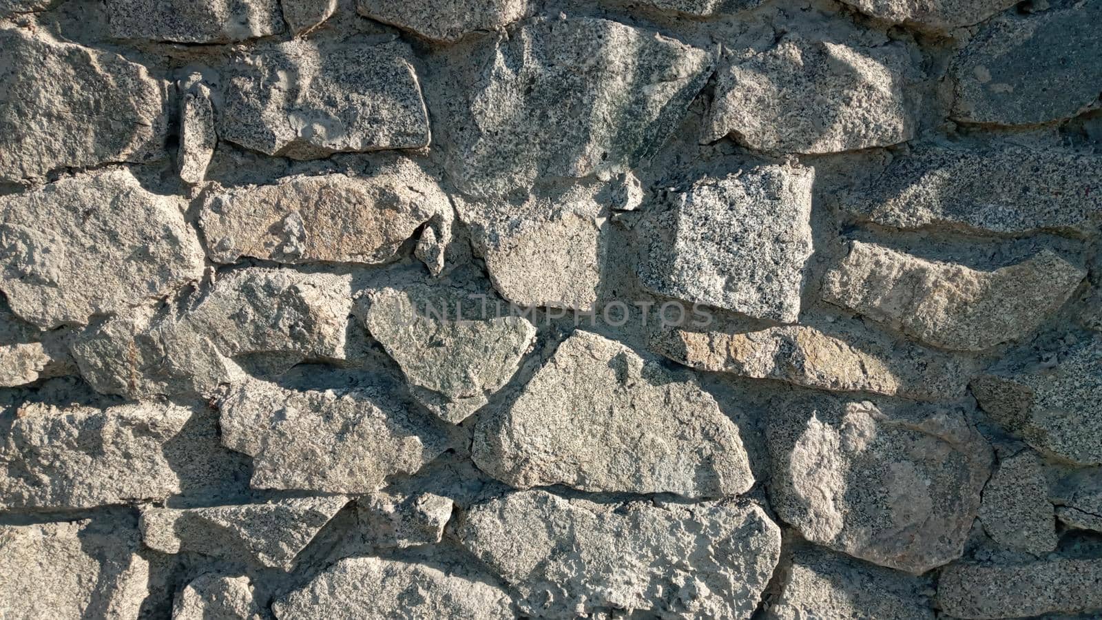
So how long's the stone at (x=625, y=555)?
40 centimetres

I want to know how far the stone at (x=625, y=555) is from the camera.
127 centimetres

